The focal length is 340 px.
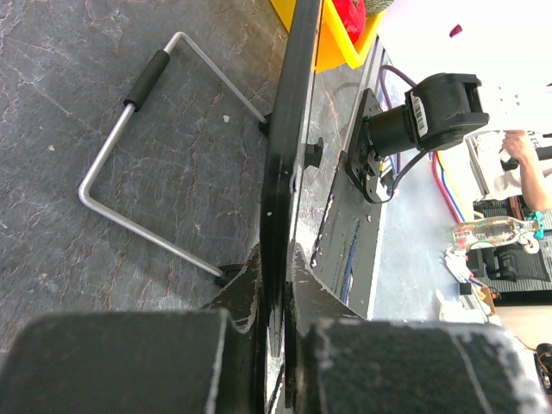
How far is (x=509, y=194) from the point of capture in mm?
1446

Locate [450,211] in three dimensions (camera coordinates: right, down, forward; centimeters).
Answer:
(43.2, 1.0, 85.8)

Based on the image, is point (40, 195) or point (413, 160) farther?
point (413, 160)

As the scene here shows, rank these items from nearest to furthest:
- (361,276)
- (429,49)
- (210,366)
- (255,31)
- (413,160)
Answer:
(210,366) → (255,31) → (361,276) → (413,160) → (429,49)

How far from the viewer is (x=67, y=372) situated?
3.2cm

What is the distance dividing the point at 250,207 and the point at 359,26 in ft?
0.86

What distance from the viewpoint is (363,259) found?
0.42m

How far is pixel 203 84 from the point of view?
0.872ft

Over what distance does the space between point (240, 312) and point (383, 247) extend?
1.398 ft

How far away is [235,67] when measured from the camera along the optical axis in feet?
0.99

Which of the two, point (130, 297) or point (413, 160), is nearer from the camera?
point (130, 297)

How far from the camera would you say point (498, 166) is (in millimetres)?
1331

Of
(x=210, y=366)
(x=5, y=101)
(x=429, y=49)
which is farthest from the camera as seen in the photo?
(x=429, y=49)

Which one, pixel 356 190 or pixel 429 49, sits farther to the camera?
pixel 429 49

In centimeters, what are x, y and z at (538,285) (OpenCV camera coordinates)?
(255.4, 76.8, 332.1)

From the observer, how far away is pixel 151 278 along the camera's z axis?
7.85 inches

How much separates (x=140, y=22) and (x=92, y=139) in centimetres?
9.8

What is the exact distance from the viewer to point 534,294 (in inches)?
132.80

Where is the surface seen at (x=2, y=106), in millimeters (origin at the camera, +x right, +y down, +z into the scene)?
(-132, -48, 158)

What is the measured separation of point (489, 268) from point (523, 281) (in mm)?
446

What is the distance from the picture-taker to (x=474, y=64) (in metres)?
0.71

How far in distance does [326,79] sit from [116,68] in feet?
0.99

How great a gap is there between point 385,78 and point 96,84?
585 millimetres
